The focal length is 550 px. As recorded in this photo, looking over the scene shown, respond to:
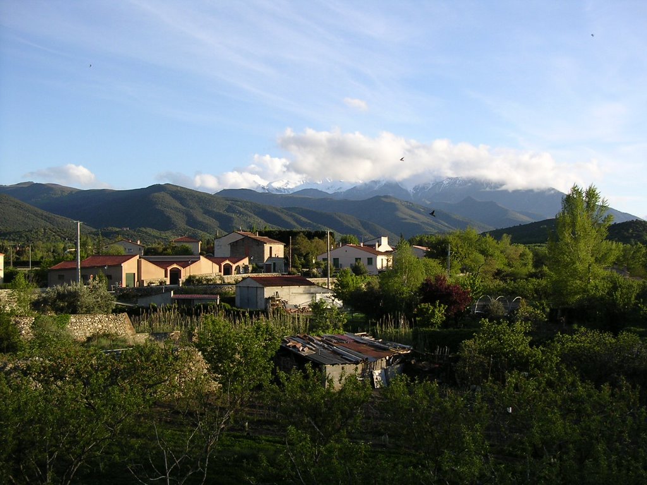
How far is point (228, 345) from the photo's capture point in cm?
1055

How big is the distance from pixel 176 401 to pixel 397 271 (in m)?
20.6

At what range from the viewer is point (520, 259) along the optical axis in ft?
181

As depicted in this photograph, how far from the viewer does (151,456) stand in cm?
1061

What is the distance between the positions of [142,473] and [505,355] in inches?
391

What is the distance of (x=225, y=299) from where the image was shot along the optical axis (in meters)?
37.2

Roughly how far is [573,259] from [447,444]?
19896 mm

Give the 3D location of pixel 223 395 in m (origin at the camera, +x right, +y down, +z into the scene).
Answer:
(-2.48, 3.78, 13.67)

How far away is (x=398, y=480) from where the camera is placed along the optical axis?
643 cm

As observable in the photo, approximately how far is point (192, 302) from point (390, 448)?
24.6 m

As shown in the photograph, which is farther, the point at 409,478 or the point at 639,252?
the point at 639,252

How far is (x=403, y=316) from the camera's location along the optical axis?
26.8m

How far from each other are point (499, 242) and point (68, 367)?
5628cm

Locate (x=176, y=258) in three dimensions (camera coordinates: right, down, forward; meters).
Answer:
(-14.85, 1.63, 55.81)

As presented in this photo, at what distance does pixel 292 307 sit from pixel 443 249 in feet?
77.6

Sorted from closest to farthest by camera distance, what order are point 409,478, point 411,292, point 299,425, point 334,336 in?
point 409,478
point 299,425
point 334,336
point 411,292

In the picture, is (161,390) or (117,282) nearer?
(161,390)

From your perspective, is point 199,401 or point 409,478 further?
point 199,401

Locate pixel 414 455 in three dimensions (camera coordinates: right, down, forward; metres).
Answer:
(1.79, 4.16, 10.80)

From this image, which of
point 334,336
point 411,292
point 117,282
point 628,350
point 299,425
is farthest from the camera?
point 117,282

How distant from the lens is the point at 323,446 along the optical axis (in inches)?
329

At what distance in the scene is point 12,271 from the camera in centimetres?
4653

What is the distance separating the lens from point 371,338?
2133 centimetres
